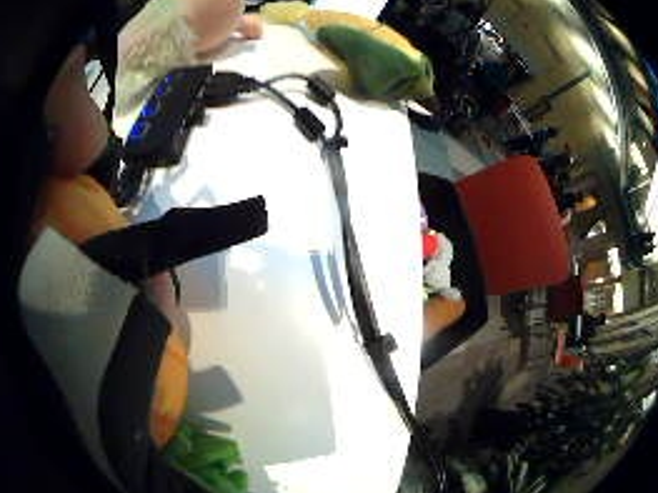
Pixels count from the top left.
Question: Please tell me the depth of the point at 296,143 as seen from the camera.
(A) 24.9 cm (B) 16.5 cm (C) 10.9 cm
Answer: (C)

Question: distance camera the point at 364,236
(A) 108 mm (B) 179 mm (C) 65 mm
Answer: (A)

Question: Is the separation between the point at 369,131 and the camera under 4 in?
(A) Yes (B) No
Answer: (B)

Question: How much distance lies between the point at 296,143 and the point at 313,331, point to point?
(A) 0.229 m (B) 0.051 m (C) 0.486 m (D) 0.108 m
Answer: (D)

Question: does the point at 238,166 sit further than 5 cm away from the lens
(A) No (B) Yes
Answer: (B)

